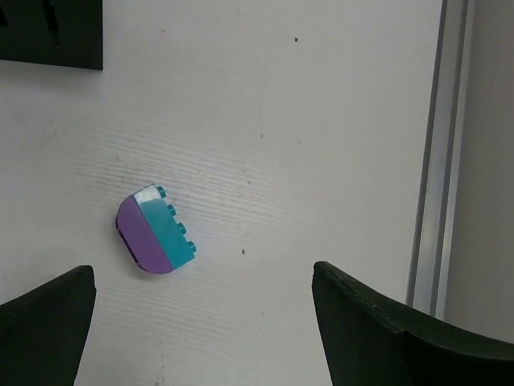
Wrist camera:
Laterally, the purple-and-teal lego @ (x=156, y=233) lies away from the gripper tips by 3.8 cm to the left.
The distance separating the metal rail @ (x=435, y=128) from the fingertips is 38.1 cm.
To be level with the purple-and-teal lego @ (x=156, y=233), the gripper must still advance 9.8 cm.
